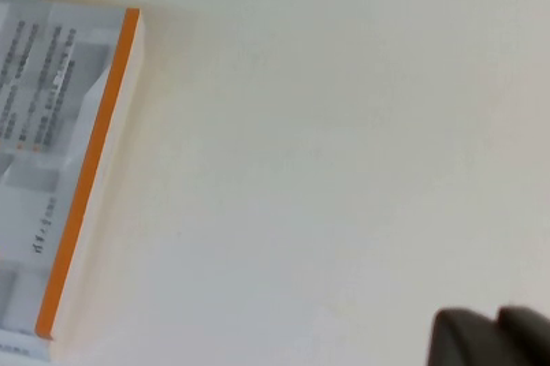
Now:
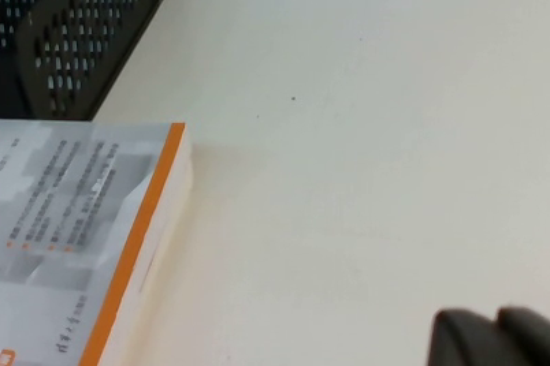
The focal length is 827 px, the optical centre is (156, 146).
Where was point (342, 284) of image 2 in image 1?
[275, 167]
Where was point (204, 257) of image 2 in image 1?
[155, 134]
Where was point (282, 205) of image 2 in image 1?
[226, 81]
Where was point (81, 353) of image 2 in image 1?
[55, 253]
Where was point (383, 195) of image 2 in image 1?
[317, 74]
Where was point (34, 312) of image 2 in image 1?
[10, 212]
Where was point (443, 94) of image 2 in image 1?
out of view
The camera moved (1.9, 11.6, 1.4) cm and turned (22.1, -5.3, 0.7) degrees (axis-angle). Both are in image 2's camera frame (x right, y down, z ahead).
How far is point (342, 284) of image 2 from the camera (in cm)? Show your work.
Match in image 1: (275, 167)
Lens distortion: small
Without the rotation = (275, 167) rotated by (-22.1, 5.3, -0.7) degrees = (372, 508)
Disparity in y = 508 − 284 = 224 px
Pixels from centre = 508 − 146 = 362 px
Depth = (focal length × move down − pixels from centre × move ahead) ÷ disparity = (827 × 11.6 − 362 × 1.4) ÷ 224 = (9593.2 − 506.8) ÷ 224 = 9086.4 ÷ 224 = 40.6 cm
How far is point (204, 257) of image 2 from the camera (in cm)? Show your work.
Match in image 1: (155, 134)
Lens distortion: small
Without the rotation = (155, 134) rotated by (-22.1, 5.3, -0.7) degrees = (237, 468)
Disparity in y = 468 − 257 = 211 px
Pixels from centre = 468 − 146 = 322 px
Depth = (focal length × move down − pixels from centre × move ahead) ÷ disparity = (827 × 11.6 − 322 × 1.4) ÷ 211 = (9593.2 − 450.8) ÷ 211 = 9142.4 ÷ 211 = 43.3 cm
